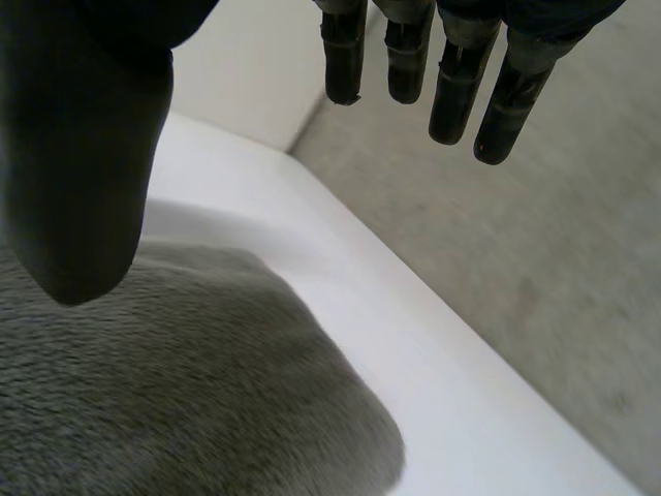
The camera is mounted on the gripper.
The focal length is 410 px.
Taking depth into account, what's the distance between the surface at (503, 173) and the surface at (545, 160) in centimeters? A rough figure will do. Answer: 6
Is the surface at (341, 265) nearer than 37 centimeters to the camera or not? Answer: no
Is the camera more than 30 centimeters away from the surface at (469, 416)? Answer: yes
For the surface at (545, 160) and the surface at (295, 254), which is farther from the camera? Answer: surface at (545, 160)
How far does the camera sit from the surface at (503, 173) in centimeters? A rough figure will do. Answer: 68
